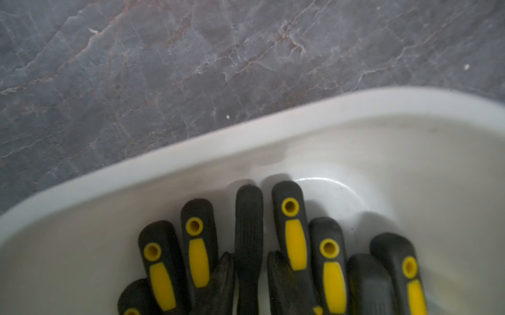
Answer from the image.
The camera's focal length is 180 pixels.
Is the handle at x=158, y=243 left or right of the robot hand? left
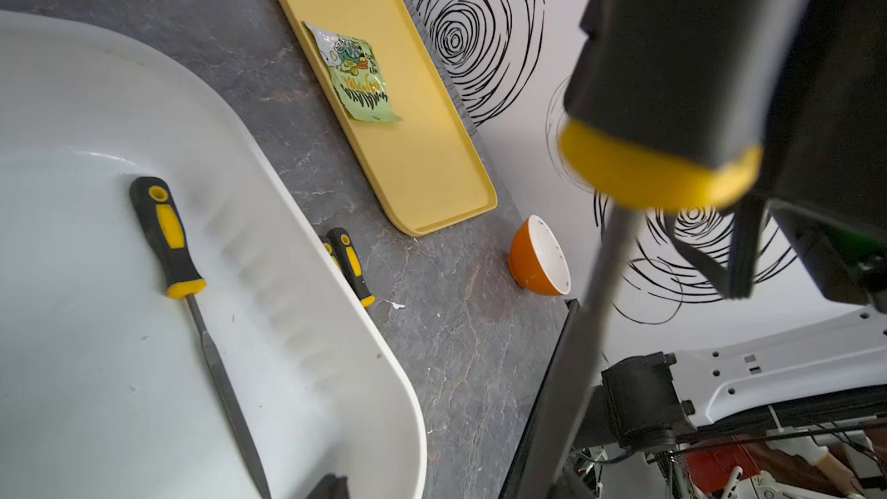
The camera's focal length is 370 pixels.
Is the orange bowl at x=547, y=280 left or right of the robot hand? right
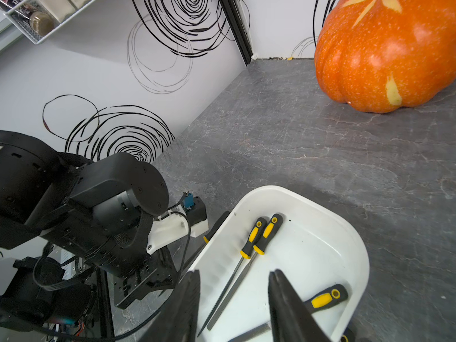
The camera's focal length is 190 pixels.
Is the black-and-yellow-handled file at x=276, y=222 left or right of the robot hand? right
